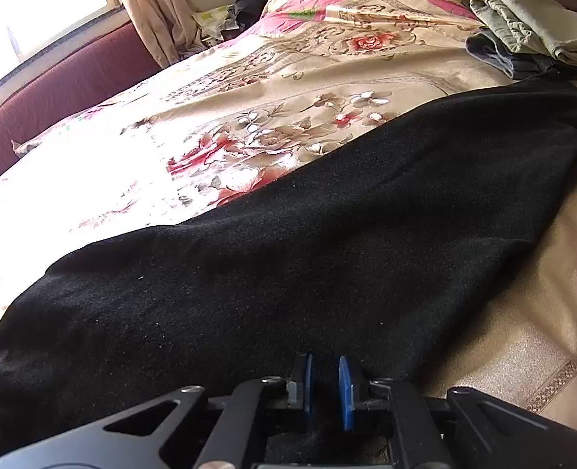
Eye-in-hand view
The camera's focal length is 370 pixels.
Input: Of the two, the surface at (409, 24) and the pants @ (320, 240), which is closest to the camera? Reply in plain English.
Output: Going with the pants @ (320, 240).
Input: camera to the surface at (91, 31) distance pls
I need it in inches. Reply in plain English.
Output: It's 70.1 inches away.
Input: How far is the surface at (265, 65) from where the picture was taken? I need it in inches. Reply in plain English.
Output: The surface at (265, 65) sits about 27.7 inches away.
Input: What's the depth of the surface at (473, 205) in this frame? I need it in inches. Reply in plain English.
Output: The depth is 8.2 inches.
